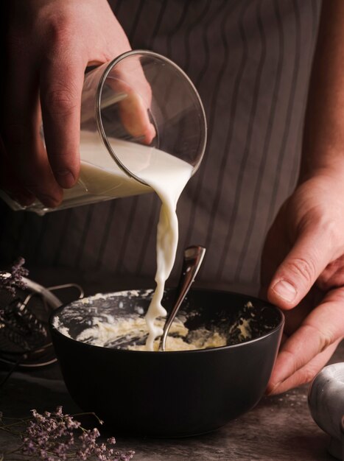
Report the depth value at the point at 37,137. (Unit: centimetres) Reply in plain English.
Somewhere near 72.9 centimeters.
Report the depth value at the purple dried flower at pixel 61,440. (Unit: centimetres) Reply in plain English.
Somewhere near 65.2 centimeters.
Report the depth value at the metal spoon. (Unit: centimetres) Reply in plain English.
Somewhere near 77.1 centimeters.
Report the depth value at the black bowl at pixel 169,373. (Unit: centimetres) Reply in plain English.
Somewhere near 63.1 centimeters.
